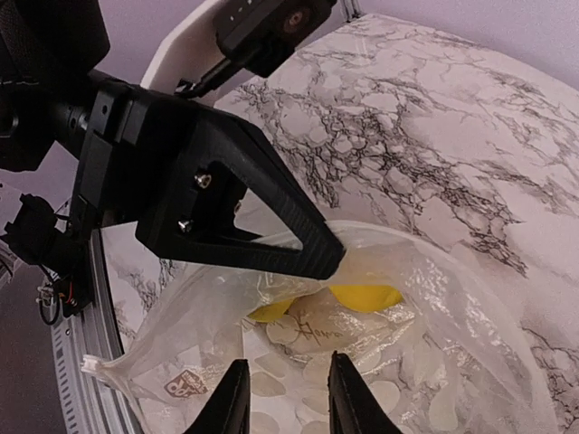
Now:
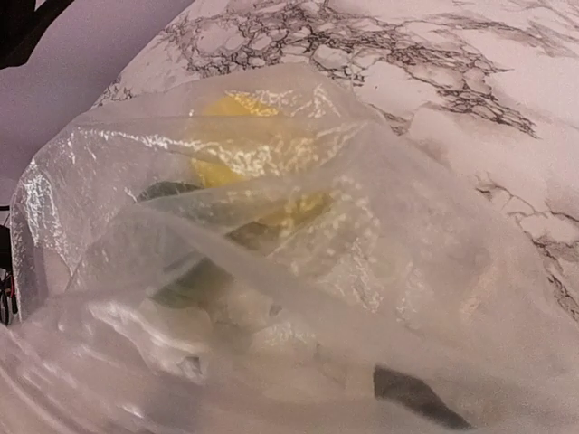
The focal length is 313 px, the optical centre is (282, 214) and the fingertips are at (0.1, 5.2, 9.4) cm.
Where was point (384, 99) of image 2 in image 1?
[434, 231]
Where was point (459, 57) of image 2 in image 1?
[490, 205]
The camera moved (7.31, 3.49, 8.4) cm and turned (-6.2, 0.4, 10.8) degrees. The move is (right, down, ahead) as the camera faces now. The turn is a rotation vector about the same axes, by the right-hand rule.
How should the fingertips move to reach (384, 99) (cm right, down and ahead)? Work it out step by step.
Match in image 1: (434, 231)
Lens distortion: too large to triangulate
Depth ~ 18.8 cm
Right of the camera ~ 6.7 cm
Down from the camera ~ -7.5 cm
From the fingertips = (right, down, depth) - fingertips = (6.7, -7.5, 18.8) - (0.1, 5.2, 9.4) = (6.6, -12.7, 9.4) cm
If I closed now, would that point be between the fingertips? no
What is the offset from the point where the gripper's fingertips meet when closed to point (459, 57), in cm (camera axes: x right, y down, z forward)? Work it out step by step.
Match in image 1: (490, 205)
Lens distortion: too large to triangulate
Depth ~ 17.6 cm
Right of the camera ~ 12.4 cm
Down from the camera ~ -11.1 cm
From the fingertips = (right, down, depth) - fingertips = (12.4, -11.1, 17.6) - (0.1, 5.2, 9.4) = (12.3, -16.3, 8.2) cm
If I closed now, would that point be between the fingertips? no
